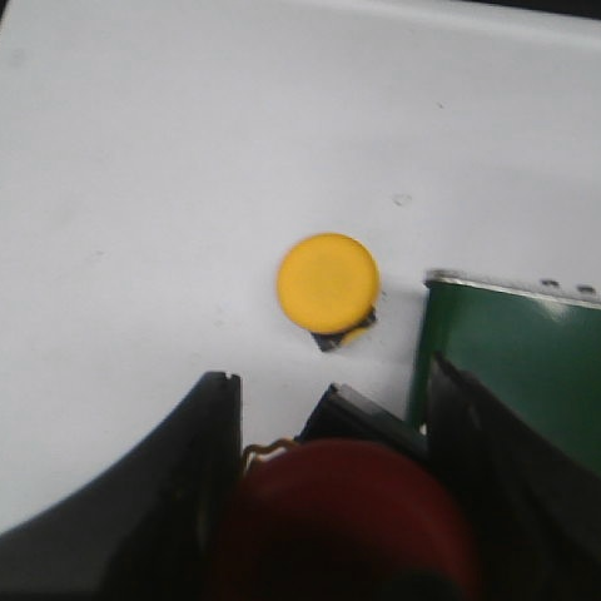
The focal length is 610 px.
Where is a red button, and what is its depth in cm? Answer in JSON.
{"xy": [344, 518], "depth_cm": 9.1}
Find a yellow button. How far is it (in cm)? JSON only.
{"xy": [328, 282], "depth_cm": 22.3}
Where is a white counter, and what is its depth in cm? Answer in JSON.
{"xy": [120, 188], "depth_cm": 31.3}
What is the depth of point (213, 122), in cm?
32.1
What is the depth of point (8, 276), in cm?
30.4
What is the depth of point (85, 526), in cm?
7.0
